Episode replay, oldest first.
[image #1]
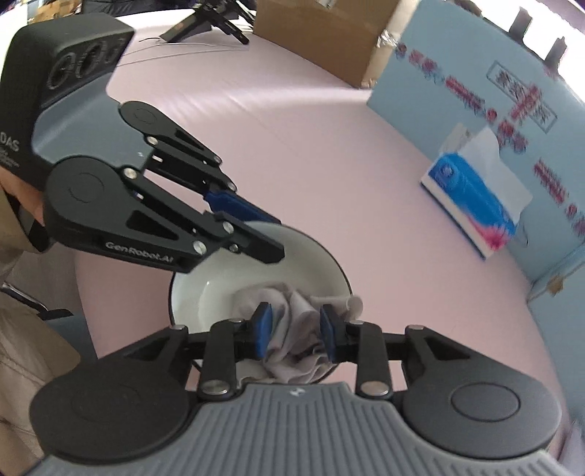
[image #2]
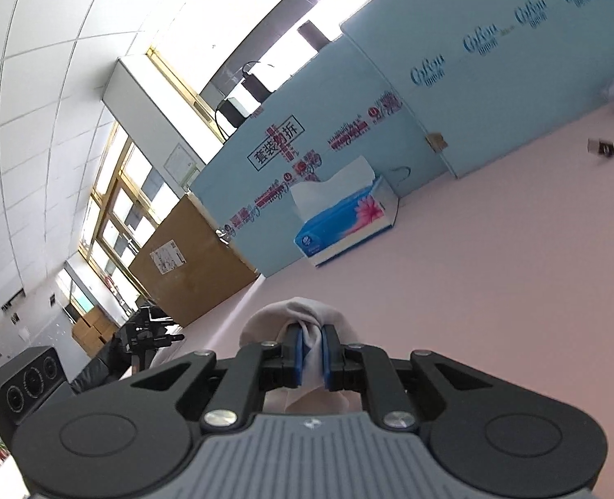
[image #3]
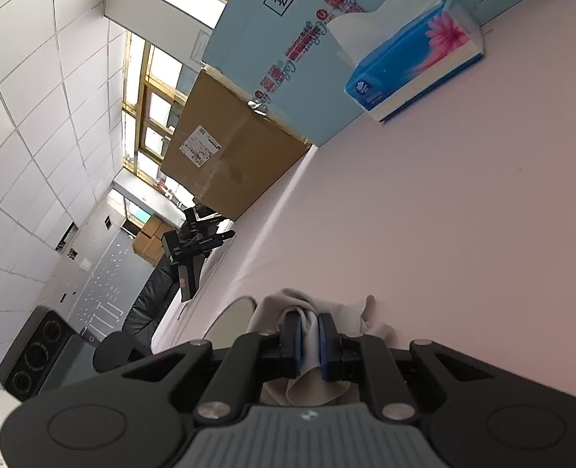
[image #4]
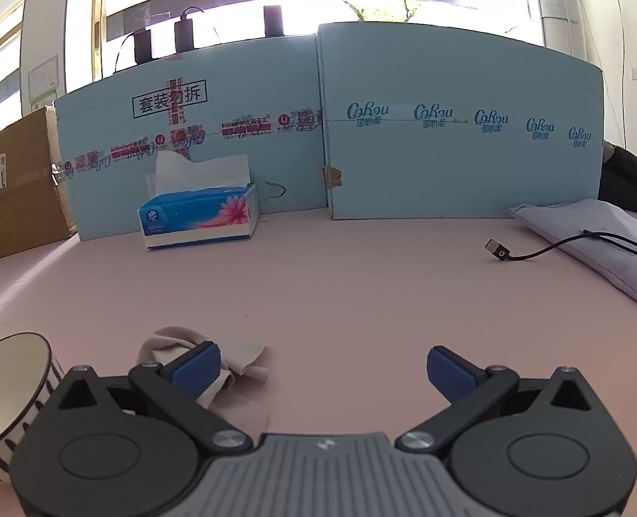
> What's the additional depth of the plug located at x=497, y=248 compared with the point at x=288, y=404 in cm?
13.5
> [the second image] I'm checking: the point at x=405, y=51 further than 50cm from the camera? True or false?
false
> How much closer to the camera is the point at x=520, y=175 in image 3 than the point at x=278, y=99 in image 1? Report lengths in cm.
28.0
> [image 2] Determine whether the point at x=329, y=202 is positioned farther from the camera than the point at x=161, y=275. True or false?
false
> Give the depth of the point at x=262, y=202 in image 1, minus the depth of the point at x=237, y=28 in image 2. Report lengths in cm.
-196.8
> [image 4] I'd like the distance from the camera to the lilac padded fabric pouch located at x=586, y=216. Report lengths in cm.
33.1
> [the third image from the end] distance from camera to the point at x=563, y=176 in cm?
21.4
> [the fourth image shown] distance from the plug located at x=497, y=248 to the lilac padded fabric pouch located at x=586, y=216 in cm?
18.6
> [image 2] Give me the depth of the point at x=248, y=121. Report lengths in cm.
53.3
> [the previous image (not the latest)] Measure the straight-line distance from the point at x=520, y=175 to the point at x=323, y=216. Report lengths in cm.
21.6
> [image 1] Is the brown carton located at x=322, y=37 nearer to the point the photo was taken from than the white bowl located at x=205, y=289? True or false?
false
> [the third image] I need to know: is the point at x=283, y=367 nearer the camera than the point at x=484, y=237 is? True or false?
true
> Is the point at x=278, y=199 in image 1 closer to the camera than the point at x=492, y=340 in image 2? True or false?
false
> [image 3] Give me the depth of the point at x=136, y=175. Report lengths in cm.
493.5
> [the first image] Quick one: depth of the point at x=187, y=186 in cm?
17.3
